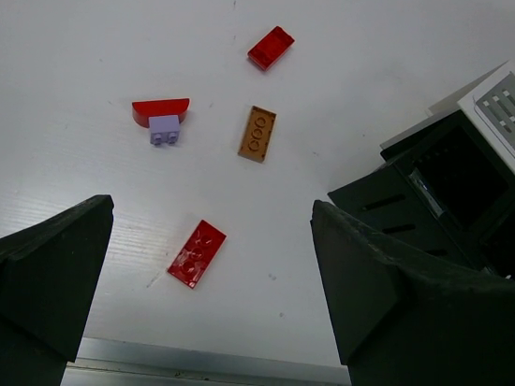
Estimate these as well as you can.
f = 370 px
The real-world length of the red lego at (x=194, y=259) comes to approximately 6 cm.
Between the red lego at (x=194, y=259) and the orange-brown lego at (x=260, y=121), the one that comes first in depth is the red lego.
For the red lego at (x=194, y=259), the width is 3 cm.
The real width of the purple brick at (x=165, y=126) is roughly 3 cm.
